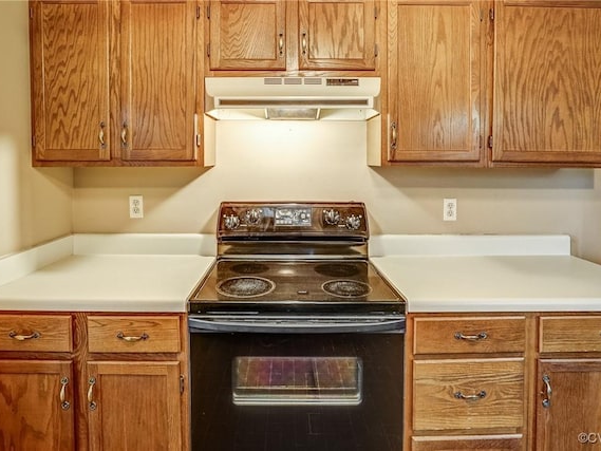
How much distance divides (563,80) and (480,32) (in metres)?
0.38

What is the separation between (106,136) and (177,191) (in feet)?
1.51

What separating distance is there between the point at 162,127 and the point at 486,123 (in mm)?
1285

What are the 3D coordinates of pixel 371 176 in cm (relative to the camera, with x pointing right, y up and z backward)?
(33, 23, -246)

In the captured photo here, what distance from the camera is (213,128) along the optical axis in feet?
7.88

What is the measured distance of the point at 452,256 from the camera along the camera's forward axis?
2.43 meters

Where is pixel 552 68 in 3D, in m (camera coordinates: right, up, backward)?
(0.99, 0.62, -2.06)

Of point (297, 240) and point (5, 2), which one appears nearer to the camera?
point (5, 2)

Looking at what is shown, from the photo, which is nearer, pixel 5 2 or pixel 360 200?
pixel 5 2

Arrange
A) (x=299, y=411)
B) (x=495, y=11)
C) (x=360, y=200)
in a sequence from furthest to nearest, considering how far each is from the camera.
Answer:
(x=360, y=200), (x=495, y=11), (x=299, y=411)

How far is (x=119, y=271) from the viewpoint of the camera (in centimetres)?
212

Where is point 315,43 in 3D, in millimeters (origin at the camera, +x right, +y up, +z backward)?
(58, 710, -2072)

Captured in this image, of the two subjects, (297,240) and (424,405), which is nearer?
(424,405)

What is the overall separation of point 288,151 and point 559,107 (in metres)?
1.14

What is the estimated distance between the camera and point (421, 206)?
2.47 metres

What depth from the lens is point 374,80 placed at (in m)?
1.95

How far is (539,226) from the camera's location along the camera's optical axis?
8.11 ft

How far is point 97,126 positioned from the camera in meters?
2.09

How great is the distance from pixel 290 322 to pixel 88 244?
1.23 m

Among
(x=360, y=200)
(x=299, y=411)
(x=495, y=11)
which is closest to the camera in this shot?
(x=299, y=411)

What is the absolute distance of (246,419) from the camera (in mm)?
1707

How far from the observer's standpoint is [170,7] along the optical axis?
2066mm

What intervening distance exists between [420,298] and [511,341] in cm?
33
